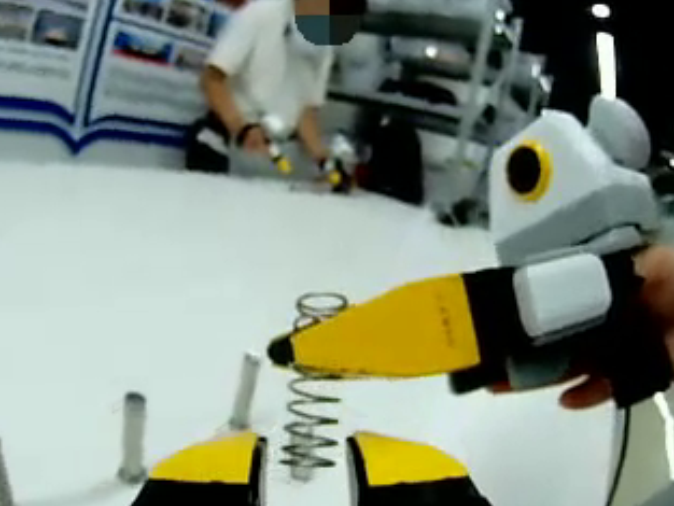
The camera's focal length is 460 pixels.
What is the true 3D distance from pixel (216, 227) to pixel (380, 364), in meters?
Roughly 0.725 meters.

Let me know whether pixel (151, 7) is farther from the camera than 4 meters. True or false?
False.

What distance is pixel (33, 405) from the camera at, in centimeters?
Roughly 23.6 centimeters.

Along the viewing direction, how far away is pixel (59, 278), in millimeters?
Roughly 415 millimeters.

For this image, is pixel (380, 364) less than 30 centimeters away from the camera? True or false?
True.

